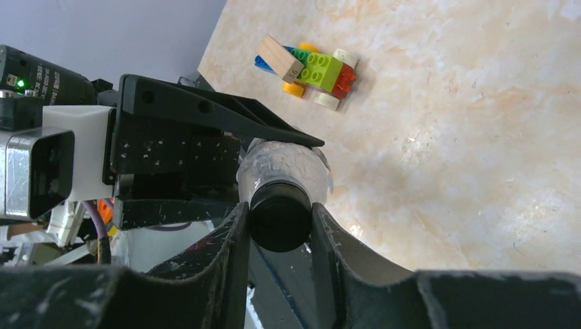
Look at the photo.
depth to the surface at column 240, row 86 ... 49.3 centimetres
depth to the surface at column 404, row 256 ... 25.3 centimetres
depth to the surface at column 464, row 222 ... 22.4 centimetres
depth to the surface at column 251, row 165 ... 17.8 centimetres
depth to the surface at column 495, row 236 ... 20.9 centimetres
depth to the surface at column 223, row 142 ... 23.5 centimetres
